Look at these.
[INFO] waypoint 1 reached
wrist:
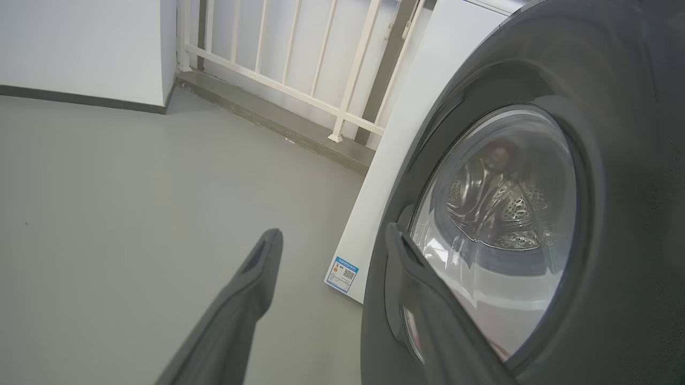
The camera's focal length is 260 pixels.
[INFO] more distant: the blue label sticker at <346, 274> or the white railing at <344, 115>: the white railing
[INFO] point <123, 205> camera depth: 687 mm
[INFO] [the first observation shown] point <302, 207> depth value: 922 mm
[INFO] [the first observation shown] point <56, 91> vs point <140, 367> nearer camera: point <140, 367>
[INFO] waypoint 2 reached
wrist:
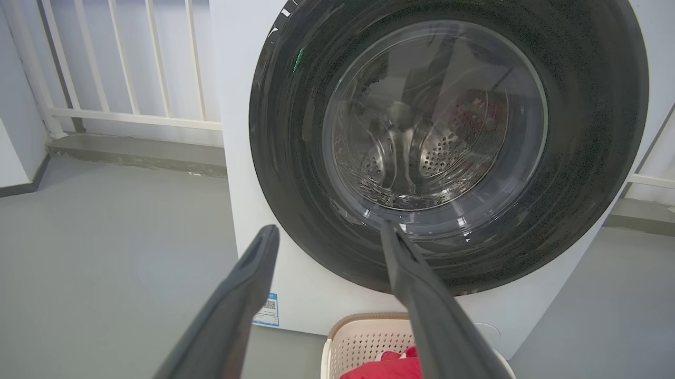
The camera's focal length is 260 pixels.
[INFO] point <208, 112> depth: 1110 mm
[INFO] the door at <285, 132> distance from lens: 331 mm
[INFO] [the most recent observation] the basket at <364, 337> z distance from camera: 449 mm
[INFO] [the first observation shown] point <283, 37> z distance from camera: 1185 mm
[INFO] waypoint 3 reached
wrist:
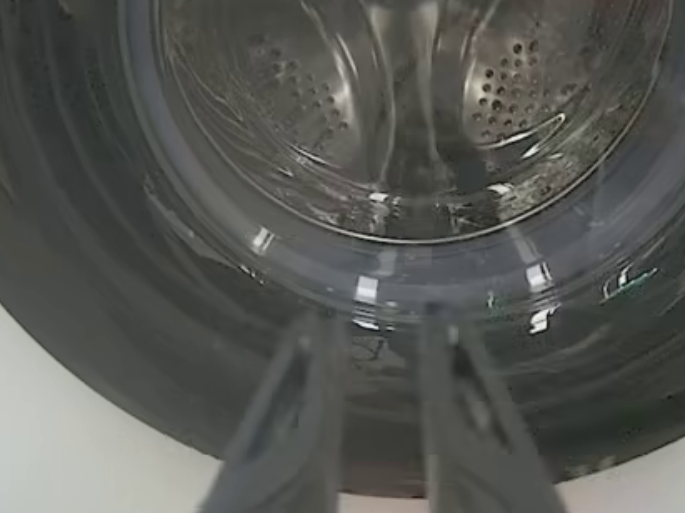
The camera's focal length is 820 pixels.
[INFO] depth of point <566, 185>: 408 mm
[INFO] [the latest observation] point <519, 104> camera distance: 392 mm
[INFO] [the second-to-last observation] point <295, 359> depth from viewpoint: 486 mm
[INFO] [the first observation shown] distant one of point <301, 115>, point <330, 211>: point <301, 115>
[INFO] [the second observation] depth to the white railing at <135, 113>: 1098 mm
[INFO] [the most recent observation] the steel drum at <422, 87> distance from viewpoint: 390 mm
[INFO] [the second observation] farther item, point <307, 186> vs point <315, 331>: point <315, 331>
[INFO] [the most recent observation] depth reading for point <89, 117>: 363 mm
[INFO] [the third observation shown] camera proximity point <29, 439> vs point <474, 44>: point <474, 44>
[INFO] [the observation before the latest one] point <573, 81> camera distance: 263 mm
